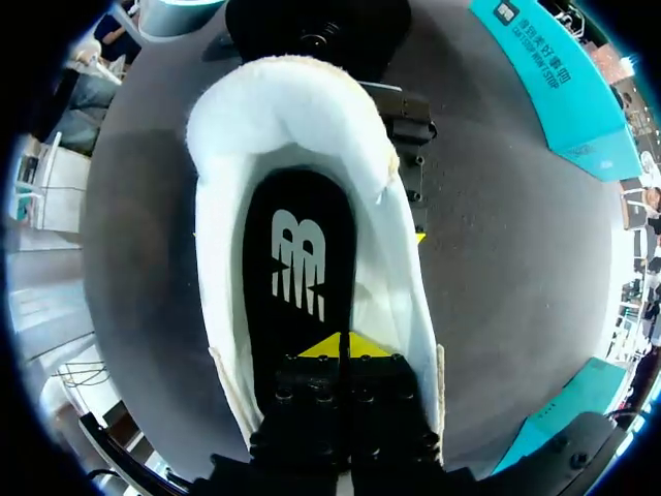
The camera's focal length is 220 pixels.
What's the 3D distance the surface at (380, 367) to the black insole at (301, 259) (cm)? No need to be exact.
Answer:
6 cm
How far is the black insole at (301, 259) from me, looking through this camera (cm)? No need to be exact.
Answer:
11 cm
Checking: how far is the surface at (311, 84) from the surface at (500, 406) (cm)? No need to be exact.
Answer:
34 cm
